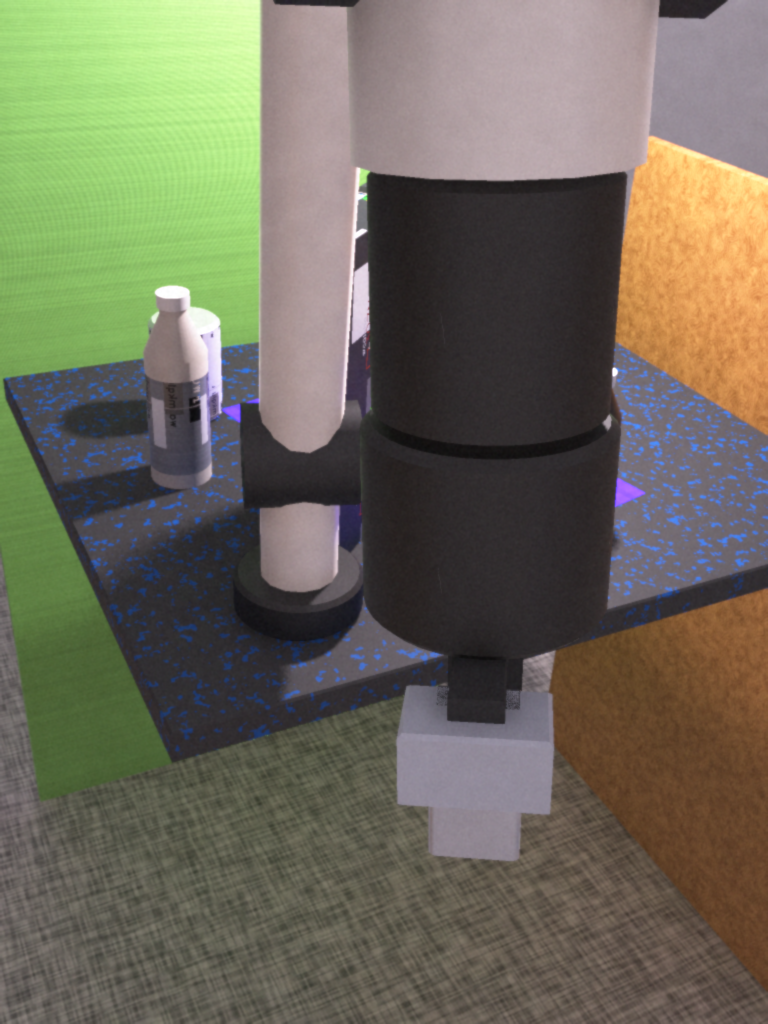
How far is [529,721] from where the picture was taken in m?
0.245

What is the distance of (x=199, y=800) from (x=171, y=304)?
113.6cm

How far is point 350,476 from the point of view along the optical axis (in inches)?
32.53

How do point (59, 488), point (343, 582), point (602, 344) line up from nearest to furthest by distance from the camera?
1. point (602, 344)
2. point (343, 582)
3. point (59, 488)

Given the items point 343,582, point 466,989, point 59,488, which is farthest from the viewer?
point 466,989

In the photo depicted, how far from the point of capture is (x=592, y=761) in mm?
1947

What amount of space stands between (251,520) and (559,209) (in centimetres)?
83.9

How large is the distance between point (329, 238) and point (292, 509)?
0.224 meters

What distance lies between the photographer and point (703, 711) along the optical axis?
1.642m

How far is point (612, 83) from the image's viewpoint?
0.210 metres

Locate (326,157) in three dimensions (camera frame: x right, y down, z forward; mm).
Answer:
(-35, -214, 669)

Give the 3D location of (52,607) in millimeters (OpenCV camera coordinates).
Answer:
(-507, 146, 1700)

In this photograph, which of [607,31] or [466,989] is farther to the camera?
[466,989]

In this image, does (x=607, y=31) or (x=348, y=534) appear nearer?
(x=607, y=31)

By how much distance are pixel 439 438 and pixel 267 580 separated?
668mm

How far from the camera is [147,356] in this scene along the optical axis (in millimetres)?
1021

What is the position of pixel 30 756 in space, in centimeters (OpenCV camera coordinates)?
(-62.6, 43.3, 196.9)

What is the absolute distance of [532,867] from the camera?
1.812 meters

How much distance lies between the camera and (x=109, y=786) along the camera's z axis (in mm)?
1917

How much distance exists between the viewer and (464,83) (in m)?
0.205

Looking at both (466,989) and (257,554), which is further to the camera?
(466,989)

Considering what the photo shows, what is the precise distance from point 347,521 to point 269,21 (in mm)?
449

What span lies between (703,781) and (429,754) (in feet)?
5.080
